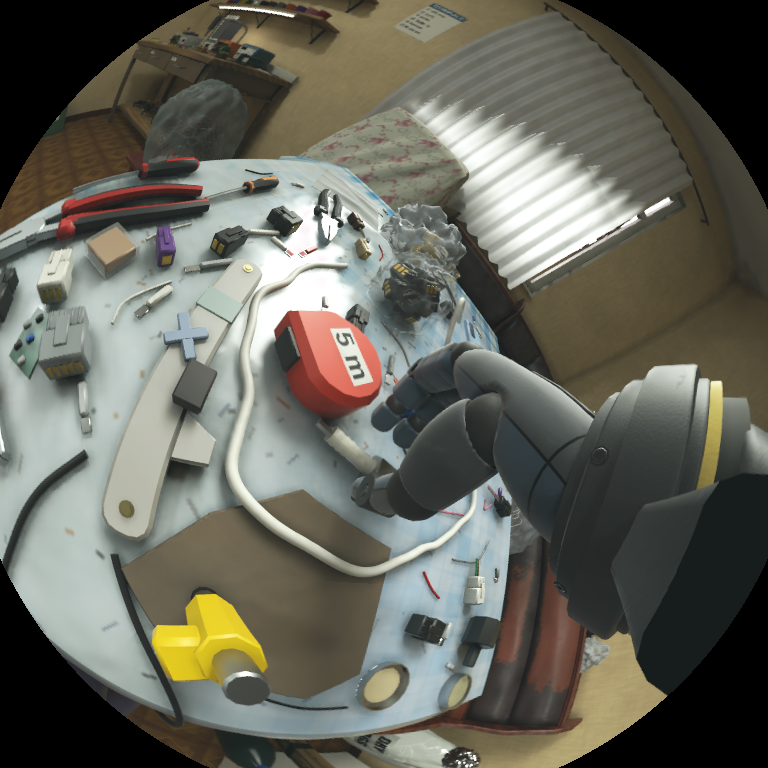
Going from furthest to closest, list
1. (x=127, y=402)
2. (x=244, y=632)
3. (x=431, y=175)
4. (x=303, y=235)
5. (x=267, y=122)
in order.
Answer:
(x=267, y=122)
(x=431, y=175)
(x=303, y=235)
(x=127, y=402)
(x=244, y=632)

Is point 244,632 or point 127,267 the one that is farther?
point 127,267

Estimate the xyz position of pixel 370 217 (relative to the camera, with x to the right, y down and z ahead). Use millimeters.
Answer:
(-24, -291, 378)

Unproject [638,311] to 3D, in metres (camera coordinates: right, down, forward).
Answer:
(1.440, -0.410, 0.878)

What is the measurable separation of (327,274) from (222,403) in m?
0.17

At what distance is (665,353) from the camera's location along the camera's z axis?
768 millimetres

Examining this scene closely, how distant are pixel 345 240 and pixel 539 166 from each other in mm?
1138

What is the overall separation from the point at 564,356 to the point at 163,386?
164.8 centimetres

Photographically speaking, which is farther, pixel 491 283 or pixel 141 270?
pixel 491 283

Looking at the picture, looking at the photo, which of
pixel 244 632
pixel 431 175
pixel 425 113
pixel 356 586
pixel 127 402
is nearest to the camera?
pixel 244 632

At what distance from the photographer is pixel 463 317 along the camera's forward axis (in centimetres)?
49.6

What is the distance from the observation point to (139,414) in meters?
0.07

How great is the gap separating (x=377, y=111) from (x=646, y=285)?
164.4cm

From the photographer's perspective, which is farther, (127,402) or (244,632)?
(127,402)

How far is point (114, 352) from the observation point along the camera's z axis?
77mm

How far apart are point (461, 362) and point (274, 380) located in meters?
0.11

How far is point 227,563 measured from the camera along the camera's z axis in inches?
3.18

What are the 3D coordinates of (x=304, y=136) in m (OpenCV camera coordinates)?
(-0.449, -1.399, 0.898)

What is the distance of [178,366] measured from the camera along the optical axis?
9.6 centimetres

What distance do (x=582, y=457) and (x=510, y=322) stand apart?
4.109 feet

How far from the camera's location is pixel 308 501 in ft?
0.41

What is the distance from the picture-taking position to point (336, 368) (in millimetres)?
146

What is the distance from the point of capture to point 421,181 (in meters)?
0.60
